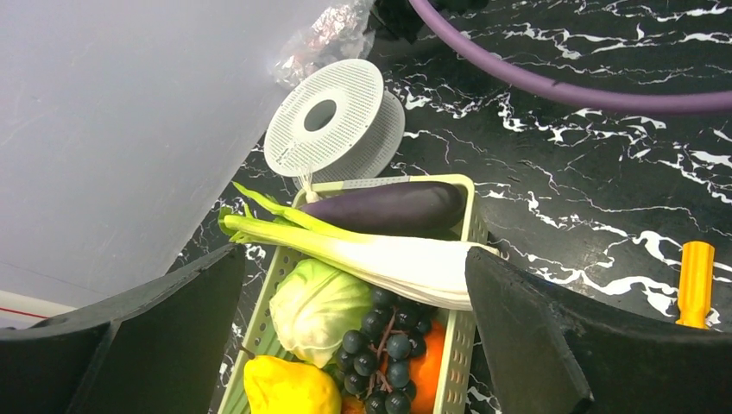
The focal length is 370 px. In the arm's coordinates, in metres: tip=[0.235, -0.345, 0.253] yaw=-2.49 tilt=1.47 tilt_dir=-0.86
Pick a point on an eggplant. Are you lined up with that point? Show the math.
Eggplant: at (400, 209)
Going straight down, the gripper lands at: (494, 361)
Error right in the image ≈ -0.037 m
Error up in the image ≈ 0.113 m
Image right, in the arm's axes = (cos(yaw), sin(yaw)) = (cos(-2.49), sin(-2.49)) = (-0.795, -0.606)
Image up, in the arm's axes = (-sin(yaw), cos(yaw)) = (0.606, -0.795)
Move = error right * image right + error up * image up = -0.037 * (-0.795, -0.606) + 0.113 * (0.606, -0.795) = (0.098, -0.067) m
New position = tip + move = (0.235, -0.345) + (0.098, -0.067) = (0.333, -0.412) m
Length of the move = sqrt(0.098^2 + (-0.067)^2) = 0.119 m
Lined up (within 0.02 m)? 0.119 >= 0.02, so no
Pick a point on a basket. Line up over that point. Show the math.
Basket: at (458, 321)
Going straight down, the gripper lands at: (494, 361)
Error right in the image ≈ -0.007 m
Error up in the image ≈ 0.018 m
Image right, in the arm's axes = (cos(yaw), sin(yaw)) = (cos(-2.49), sin(-2.49)) = (-0.795, -0.606)
Image up, in the arm's axes = (-sin(yaw), cos(yaw)) = (0.606, -0.795)
Move = error right * image right + error up * image up = -0.007 * (-0.795, -0.606) + 0.018 * (0.606, -0.795) = (0.016, -0.010) m
New position = tip + move = (0.235, -0.345) + (0.016, -0.010) = (0.251, -0.355) m
Length of the move = sqrt(0.016^2 + (-0.010)^2) = 0.019 m
Lined up already (within 0.02 m)? 0.019 < 0.02, so yes
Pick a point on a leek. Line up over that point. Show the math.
Leek: at (413, 266)
Going straight down, the gripper lands at: (494, 361)
Error right in the image ≈ -0.014 m
Error up in the image ≈ 0.037 m
Image right, in the arm's axes = (cos(yaw), sin(yaw)) = (cos(-2.49), sin(-2.49)) = (-0.795, -0.606)
Image up, in the arm's axes = (-sin(yaw), cos(yaw)) = (0.606, -0.795)
Move = error right * image right + error up * image up = -0.014 * (-0.795, -0.606) + 0.037 * (0.606, -0.795) = (0.034, -0.021) m
New position = tip + move = (0.235, -0.345) + (0.034, -0.021) = (0.269, -0.366) m
Length of the move = sqrt(0.034^2 + (-0.021)^2) = 0.040 m
Lined up already (within 0.02 m)? 0.040 >= 0.02, so no
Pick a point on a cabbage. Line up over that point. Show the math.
Cabbage: at (321, 299)
Going straight down, the gripper lands at: (494, 361)
Error right in the image ≈ -0.104 m
Error up in the image ≈ 0.037 m
Image right, in the arm's axes = (cos(yaw), sin(yaw)) = (cos(-2.49), sin(-2.49)) = (-0.795, -0.606)
Image up, in the arm's axes = (-sin(yaw), cos(yaw)) = (0.606, -0.795)
Move = error right * image right + error up * image up = -0.104 * (-0.795, -0.606) + 0.037 * (0.606, -0.795) = (0.105, 0.034) m
New position = tip + move = (0.235, -0.345) + (0.105, 0.034) = (0.340, -0.311) m
Length of the move = sqrt(0.105^2 + 0.034^2) = 0.110 m
Lined up already (within 0.02 m)? 0.110 >= 0.02, so no
